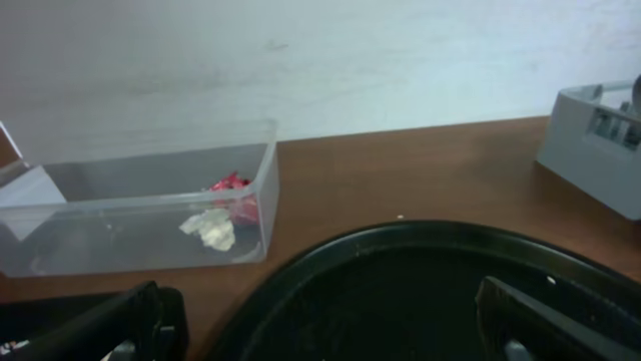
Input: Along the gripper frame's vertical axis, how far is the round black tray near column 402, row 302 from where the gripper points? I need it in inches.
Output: 5.9 inches down
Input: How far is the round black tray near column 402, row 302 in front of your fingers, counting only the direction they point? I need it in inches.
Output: roughly 5.5 inches
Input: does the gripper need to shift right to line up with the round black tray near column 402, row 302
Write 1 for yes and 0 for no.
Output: 1
